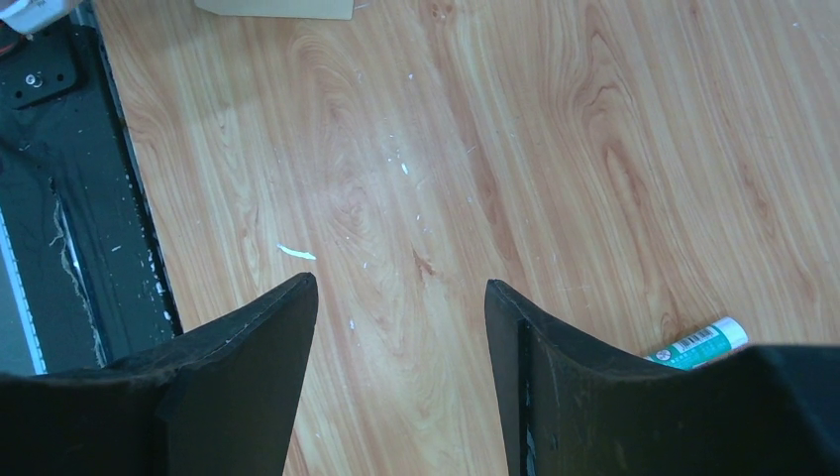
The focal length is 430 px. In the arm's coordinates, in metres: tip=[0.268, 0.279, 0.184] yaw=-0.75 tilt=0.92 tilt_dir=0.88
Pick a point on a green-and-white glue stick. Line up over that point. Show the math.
Green-and-white glue stick: pixel (721, 337)
Spot straight below the gripper: (429, 268)
Gap right in the image ≈ 0.194 m
Gap up in the image ≈ -0.046 m
Image right, in the arm's axes = (cos(yaw), sin(yaw)) = (cos(-0.75), sin(-0.75)) = (0.732, -0.682)
Image up, in the arm's axes = (-sin(yaw), cos(yaw)) = (0.682, 0.732)
Move = gap right × image right + gap up × image up = 0.194 × (0.732, -0.682) + (-0.046) × (0.682, 0.732) = (0.111, -0.166) m
Goal = tip + move = (0.268, 0.279) + (0.111, -0.166) = (0.379, 0.113) m
Distance to move = √(0.111² + (-0.166)²) = 0.200 m
Lined up already (within 0.02 m)? 0.200 ≥ 0.02, so no
